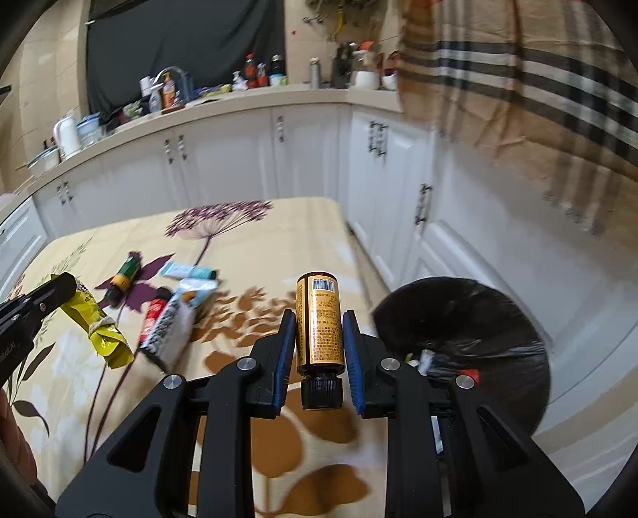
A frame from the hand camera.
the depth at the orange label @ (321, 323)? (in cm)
roughly 11.3 cm

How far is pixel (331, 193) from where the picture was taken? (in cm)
roughly 119.9 cm

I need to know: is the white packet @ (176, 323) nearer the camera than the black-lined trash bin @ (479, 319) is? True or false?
true

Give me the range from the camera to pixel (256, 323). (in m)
roughly 0.196 m

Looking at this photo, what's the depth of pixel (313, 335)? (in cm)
roughly 10.9 cm

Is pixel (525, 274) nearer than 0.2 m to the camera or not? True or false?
false

